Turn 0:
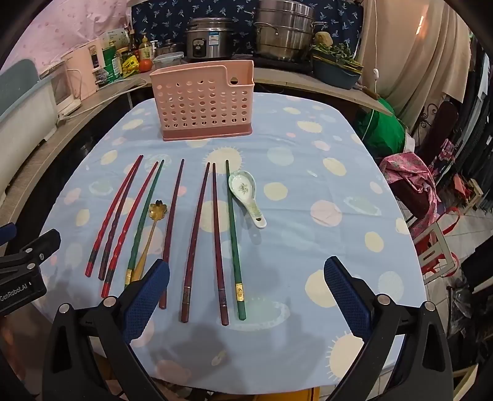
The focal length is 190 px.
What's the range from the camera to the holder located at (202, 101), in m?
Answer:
0.294
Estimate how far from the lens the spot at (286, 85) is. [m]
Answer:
0.576
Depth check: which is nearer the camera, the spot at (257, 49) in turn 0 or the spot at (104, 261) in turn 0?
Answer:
spot at (104, 261) in turn 0
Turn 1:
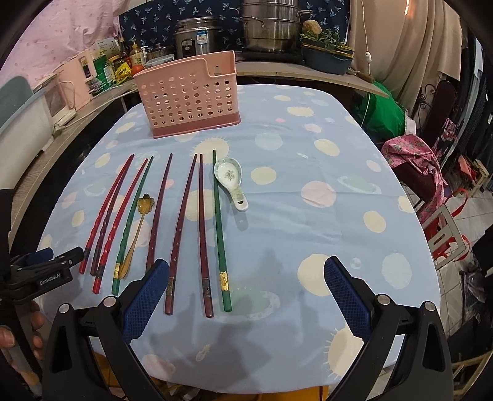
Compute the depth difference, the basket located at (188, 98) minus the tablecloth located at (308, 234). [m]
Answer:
0.086
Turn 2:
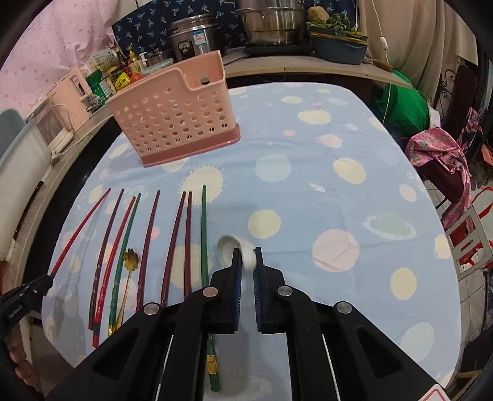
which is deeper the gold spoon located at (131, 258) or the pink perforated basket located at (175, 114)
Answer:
pink perforated basket
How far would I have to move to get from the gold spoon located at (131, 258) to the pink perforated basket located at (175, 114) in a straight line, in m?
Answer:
0.205
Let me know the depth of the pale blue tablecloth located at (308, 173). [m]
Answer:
0.231
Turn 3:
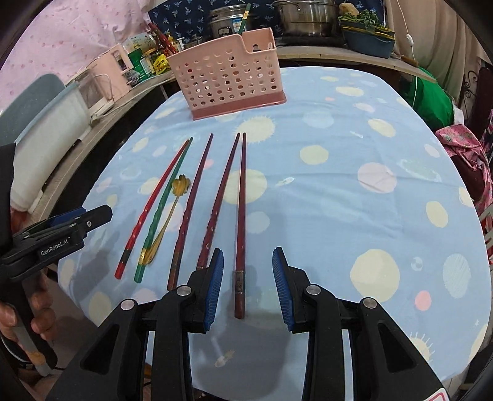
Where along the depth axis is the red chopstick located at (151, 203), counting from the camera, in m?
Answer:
0.234
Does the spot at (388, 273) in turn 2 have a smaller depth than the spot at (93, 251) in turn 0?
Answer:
Yes
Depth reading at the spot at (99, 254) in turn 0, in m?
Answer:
0.198
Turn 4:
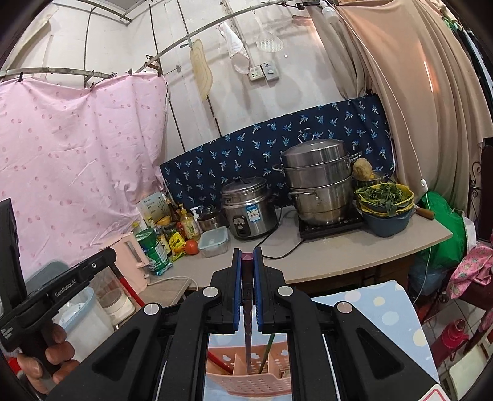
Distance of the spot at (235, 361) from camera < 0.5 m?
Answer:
Yes
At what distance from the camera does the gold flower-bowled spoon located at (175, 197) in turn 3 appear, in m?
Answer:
0.229
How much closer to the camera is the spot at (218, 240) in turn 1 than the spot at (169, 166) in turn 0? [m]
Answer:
0.100
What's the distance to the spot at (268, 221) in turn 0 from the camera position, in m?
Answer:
0.247
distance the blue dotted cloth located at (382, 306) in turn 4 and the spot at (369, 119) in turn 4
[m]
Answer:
0.890
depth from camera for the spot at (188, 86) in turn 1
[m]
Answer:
0.273
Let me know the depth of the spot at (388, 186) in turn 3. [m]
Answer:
0.164
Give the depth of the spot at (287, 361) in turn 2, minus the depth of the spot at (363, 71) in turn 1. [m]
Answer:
-0.633
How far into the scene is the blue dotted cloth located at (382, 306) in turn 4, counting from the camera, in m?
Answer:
0.363
